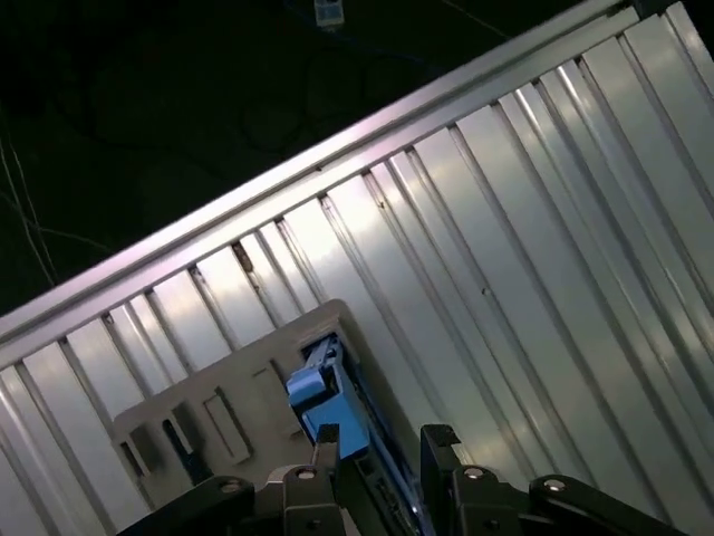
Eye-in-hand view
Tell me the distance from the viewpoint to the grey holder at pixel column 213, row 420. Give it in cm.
33.5 centimetres.

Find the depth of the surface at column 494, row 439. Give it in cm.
35.5 centimetres.

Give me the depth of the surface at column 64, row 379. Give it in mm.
351 millimetres.

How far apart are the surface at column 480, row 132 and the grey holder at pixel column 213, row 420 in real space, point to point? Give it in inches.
12.2 inches.

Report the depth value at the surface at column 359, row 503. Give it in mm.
199 millimetres.

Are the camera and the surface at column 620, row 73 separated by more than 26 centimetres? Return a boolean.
True

